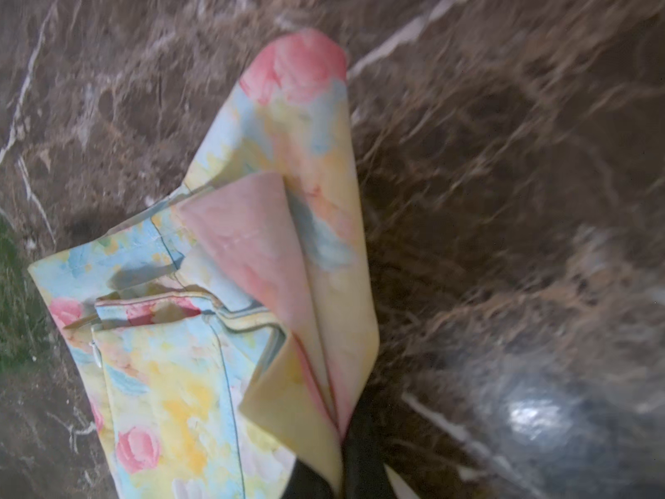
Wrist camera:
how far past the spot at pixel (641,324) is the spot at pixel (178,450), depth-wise 78 millimetres
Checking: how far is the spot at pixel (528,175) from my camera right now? 93 millimetres
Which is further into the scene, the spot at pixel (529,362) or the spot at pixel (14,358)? the spot at pixel (14,358)
